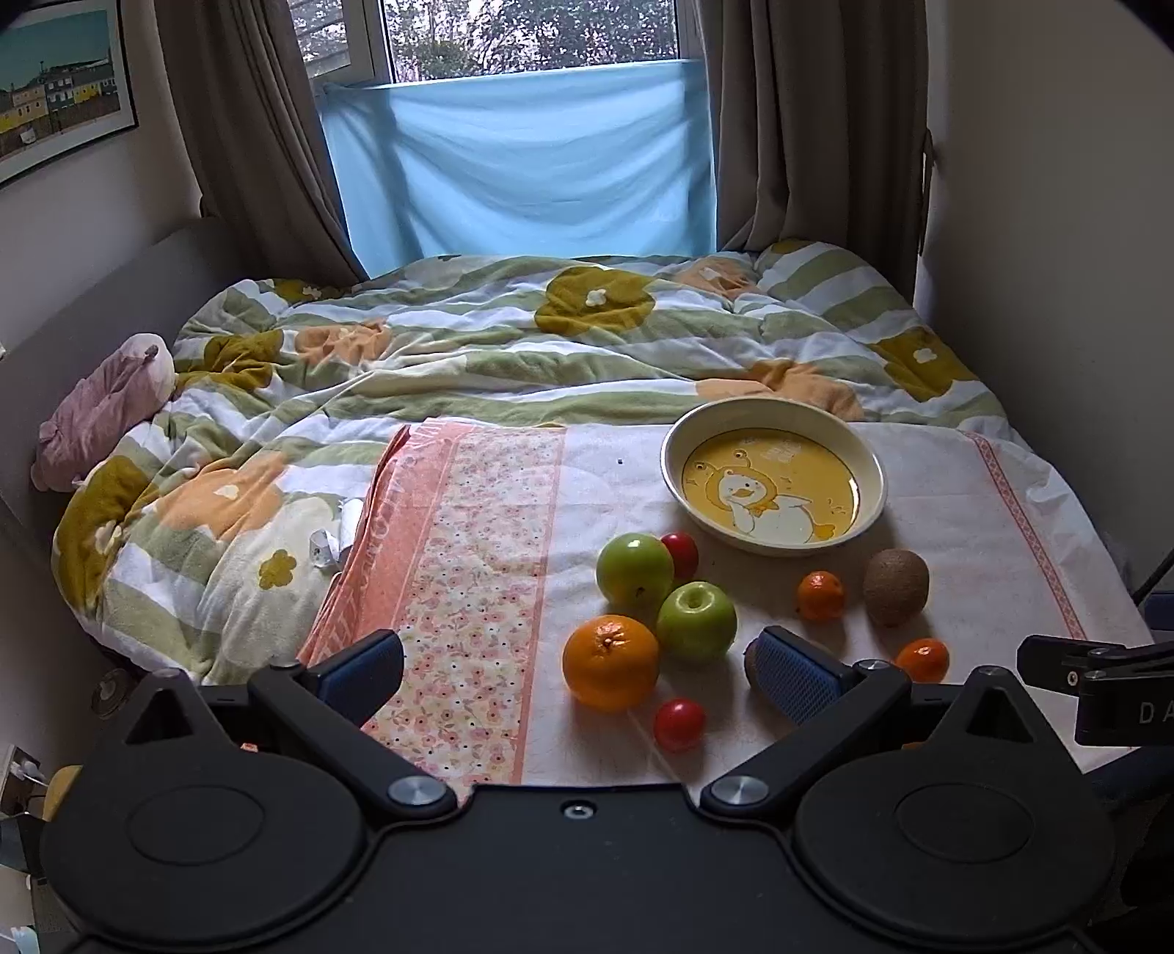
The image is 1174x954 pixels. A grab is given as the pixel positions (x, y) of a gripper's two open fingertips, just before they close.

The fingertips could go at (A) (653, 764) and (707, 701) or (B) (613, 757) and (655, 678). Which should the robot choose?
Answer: A

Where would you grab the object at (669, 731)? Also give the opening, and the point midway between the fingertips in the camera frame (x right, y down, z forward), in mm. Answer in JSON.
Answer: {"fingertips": [[619, 749], [736, 710]], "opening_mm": 79, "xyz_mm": [64, 139, 322]}

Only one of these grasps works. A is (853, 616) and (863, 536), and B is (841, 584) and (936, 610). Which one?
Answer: B

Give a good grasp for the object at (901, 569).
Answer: [[849, 575], [928, 622]]

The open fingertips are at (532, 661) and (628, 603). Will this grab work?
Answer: No

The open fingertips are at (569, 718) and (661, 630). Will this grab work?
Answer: Yes

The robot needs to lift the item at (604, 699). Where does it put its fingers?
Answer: [[550, 675], [675, 665]]

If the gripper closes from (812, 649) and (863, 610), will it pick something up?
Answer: No

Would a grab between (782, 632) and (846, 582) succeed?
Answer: Yes

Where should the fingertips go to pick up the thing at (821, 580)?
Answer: [[782, 593], [852, 622]]

